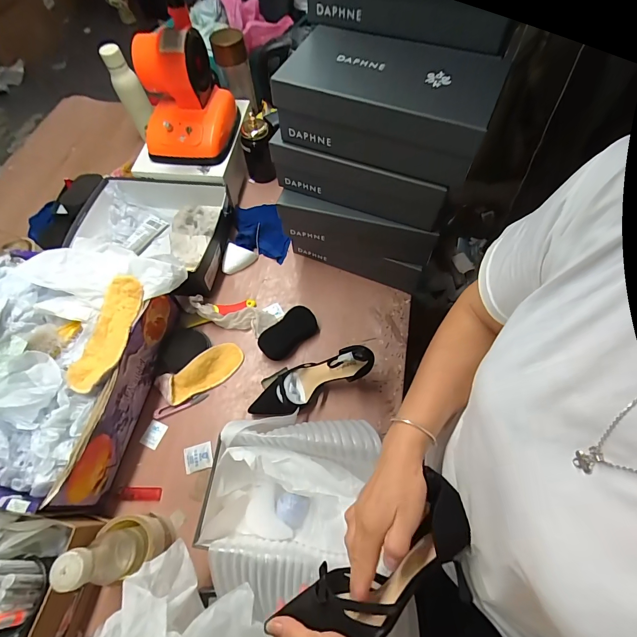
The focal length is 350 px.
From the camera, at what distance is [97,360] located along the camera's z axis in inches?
22.66

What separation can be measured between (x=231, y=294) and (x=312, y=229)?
235 mm

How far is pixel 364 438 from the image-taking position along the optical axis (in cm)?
55.2

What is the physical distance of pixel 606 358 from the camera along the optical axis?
8.42 inches

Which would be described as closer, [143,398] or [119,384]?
[119,384]

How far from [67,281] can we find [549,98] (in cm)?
112.9

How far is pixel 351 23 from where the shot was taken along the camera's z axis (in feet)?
1.859

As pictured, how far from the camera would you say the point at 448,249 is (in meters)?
1.212

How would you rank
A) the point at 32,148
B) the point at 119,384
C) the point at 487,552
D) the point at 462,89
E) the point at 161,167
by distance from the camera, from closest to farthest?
1. the point at 487,552
2. the point at 462,89
3. the point at 119,384
4. the point at 161,167
5. the point at 32,148

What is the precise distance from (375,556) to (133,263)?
1.872 feet

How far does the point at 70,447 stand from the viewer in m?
0.513

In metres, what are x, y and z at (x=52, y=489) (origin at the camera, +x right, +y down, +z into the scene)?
(-0.363, 0.233, 0.480)

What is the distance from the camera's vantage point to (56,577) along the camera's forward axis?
0.399 metres

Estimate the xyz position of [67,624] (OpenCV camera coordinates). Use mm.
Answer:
(-355, 434, 499)

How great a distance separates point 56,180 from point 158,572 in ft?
3.548

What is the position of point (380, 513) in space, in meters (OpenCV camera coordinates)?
(0.063, 0.197, 0.357)

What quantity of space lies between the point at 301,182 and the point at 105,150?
77.0 centimetres

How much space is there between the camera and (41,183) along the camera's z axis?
1.008 metres

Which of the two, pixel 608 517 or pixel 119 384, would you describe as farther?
pixel 119 384

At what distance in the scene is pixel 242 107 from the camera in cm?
92.7

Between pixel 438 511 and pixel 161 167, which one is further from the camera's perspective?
pixel 161 167

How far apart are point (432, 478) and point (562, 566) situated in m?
0.161

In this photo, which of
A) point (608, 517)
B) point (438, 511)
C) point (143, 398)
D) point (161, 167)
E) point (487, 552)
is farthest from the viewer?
point (161, 167)
